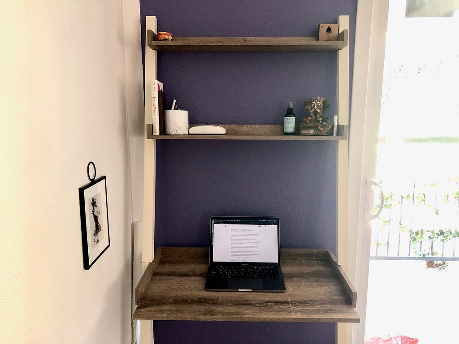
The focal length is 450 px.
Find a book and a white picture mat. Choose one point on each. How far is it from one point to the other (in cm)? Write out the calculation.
Book: at (156, 105), depth ≈ 172.8 cm
White picture mat: at (101, 221), depth ≈ 154.6 cm
Gap in the image plane ≈ 45.0 cm
Depth gap = 172.8 - 154.6 = 18.2 cm
Straight-line distance = √(gap in the image plane² + depth gap²) = √(45.0² + 18.2²) = 48.5 cm
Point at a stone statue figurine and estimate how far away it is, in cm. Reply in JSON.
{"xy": [316, 118], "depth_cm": 178.4}
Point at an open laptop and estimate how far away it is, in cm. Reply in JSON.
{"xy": [244, 254], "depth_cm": 187.4}
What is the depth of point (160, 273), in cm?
182.1
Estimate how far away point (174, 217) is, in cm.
197.3
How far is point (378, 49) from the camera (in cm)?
184.2
